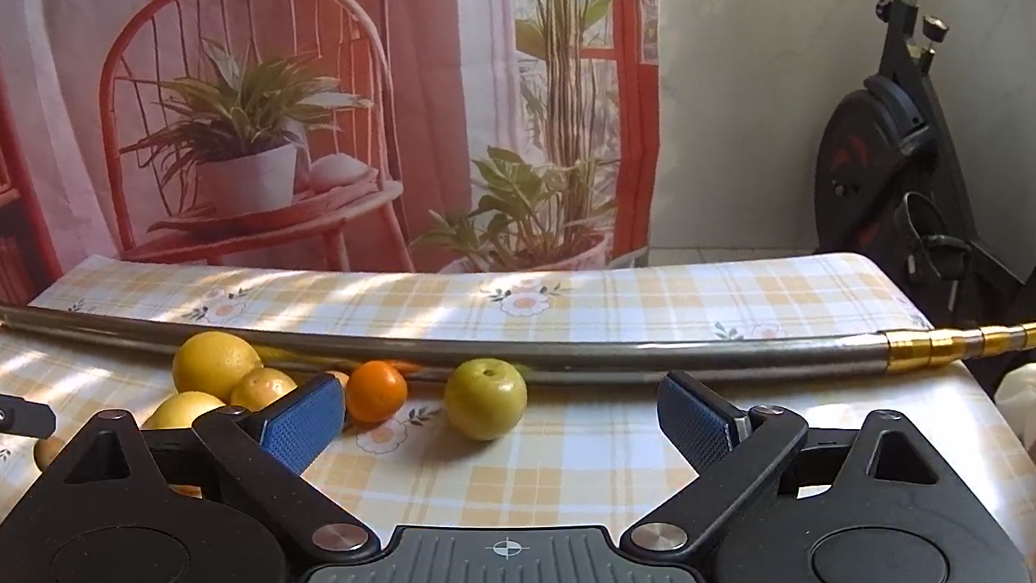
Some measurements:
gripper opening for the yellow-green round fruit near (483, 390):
44 millimeters.
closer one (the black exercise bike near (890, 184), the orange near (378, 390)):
The orange.
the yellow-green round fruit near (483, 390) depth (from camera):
279 millimeters.
